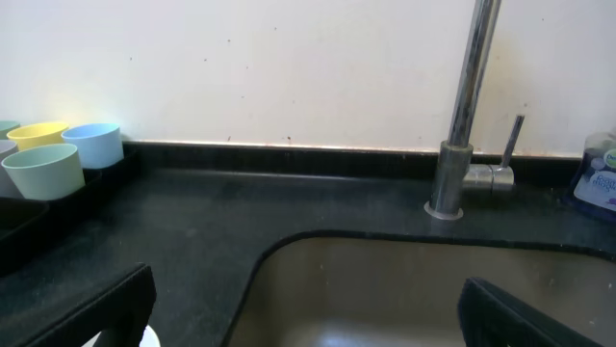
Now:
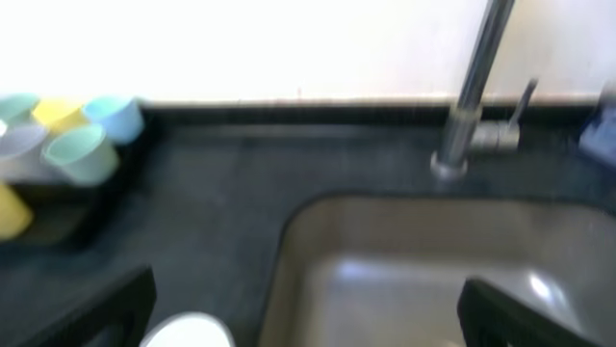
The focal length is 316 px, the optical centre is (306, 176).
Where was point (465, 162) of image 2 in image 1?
[460, 209]
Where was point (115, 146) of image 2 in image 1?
[84, 169]
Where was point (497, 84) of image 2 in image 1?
[482, 140]
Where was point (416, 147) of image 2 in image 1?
[406, 197]
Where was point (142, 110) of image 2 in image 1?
[125, 144]
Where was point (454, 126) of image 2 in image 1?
[446, 162]
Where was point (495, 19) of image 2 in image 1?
[477, 54]
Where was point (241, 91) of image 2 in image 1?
[230, 133]
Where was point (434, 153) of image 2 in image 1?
[426, 202]
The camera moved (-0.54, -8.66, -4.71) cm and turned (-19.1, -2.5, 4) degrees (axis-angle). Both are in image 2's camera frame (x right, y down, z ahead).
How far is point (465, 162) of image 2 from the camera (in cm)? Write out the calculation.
Same point in image 1: (460, 209)
Lens distortion: small
Corrected for the turn = (460, 209) rotated by (19.1, 2.5, -4) degrees = (480, 90)
Disparity in y = 90 − 162 = -72 px
Pixels from centre = 90 − 176 = -86 px
Depth = (focal length × move down − pixels from centre × move ahead) ÷ disparity = (316 × (-8.66) − (-86) × (-4.71)) ÷ (-72) = (-2736.56 − 405.06) ÷ (-72) = -3141.62 ÷ (-72) = 43.6 cm
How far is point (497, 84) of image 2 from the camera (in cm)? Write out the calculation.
Same point in image 1: (482, 140)
Lens distortion: small
Corrected for the turn = (482, 140) rotated by (19.1, 2.5, -4) degrees = (514, 7)
Disparity in y = 7 − 84 = -77 px
Pixels from centre = 7 − 176 = -169 px
Depth = (focal length × move down − pixels from centre × move ahead) ÷ disparity = (316 × (-8.66) − (-169) × (-4.71)) ÷ (-77) = (-2736.56 − 795.99) ÷ (-77) = -3532.55 ÷ (-77) = 45.9 cm
